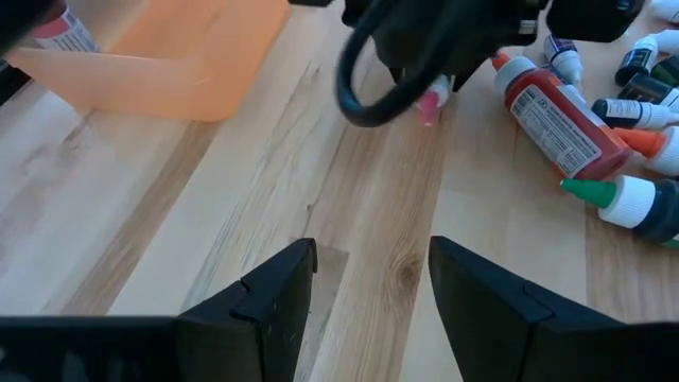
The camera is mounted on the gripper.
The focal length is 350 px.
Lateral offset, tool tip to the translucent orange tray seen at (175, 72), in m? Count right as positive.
-0.122
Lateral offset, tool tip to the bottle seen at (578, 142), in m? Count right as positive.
0.128
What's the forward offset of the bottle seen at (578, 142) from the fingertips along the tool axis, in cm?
10.1
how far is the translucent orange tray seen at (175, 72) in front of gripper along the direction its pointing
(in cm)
14.7
